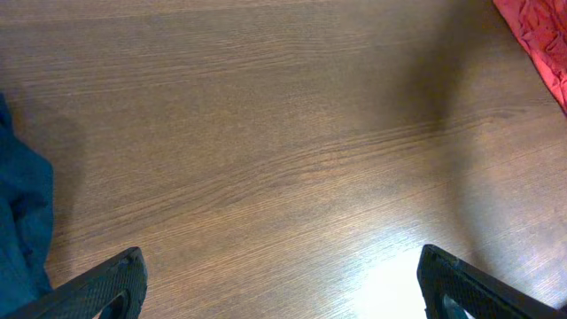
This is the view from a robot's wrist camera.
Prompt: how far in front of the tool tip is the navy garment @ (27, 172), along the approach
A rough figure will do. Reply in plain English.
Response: Estimated 163 mm.

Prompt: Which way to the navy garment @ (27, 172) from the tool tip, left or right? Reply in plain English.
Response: Easy: left.

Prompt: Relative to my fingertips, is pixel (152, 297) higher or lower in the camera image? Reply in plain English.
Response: Pixel (152, 297) is lower in the camera image.

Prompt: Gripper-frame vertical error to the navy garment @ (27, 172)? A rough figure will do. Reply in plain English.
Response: Move the gripper 55 mm down.

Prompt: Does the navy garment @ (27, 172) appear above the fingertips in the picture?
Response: Yes.

